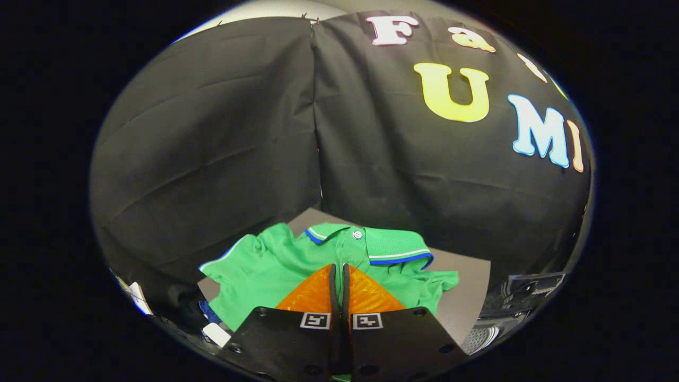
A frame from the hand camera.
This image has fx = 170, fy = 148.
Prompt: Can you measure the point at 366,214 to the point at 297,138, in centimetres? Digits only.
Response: 54.7

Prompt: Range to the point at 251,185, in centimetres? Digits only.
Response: 62.8

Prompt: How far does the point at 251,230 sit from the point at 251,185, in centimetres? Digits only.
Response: 23.4

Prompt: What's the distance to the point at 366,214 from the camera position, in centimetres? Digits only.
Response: 90.3

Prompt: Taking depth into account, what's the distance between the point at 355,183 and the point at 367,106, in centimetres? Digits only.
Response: 41.9

